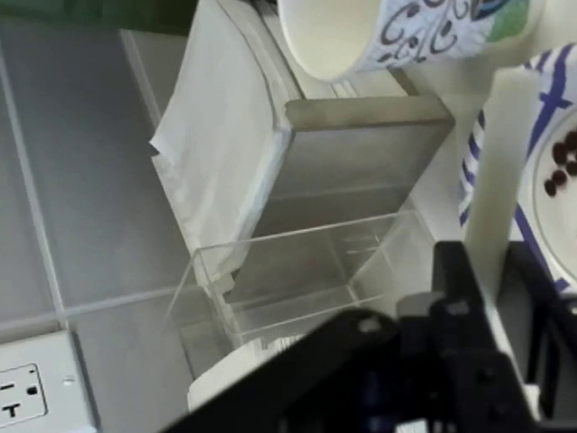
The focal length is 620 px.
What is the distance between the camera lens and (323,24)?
0.306 m

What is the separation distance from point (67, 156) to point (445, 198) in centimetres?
29.3

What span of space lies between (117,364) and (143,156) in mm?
177

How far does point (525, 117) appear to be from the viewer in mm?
152

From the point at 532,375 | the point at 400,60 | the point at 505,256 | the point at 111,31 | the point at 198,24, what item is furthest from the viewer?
the point at 111,31

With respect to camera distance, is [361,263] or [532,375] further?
[361,263]

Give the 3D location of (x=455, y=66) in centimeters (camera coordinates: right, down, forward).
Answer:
(10.2, -9.2, 36.9)

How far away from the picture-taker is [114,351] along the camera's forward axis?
17.05 inches

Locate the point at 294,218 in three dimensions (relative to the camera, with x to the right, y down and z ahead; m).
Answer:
(0.004, 0.001, 0.387)

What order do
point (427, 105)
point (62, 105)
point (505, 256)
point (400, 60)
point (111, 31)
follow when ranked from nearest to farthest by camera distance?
point (505, 256), point (400, 60), point (427, 105), point (62, 105), point (111, 31)

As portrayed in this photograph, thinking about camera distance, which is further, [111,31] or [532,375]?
[111,31]

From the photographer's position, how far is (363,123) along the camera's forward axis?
1.128 ft

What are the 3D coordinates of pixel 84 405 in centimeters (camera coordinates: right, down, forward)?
(-12.5, 11.8, 40.5)

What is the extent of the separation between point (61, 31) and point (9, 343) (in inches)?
11.08

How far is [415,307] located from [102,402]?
325 millimetres

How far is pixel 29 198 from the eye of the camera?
18.64 inches

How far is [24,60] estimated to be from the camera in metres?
0.536

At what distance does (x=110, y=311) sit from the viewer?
0.447 meters

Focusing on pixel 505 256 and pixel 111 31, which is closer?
pixel 505 256

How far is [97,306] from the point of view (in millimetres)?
446

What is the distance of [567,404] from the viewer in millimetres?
114

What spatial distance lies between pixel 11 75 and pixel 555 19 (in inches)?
16.39

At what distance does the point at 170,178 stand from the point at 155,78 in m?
0.138
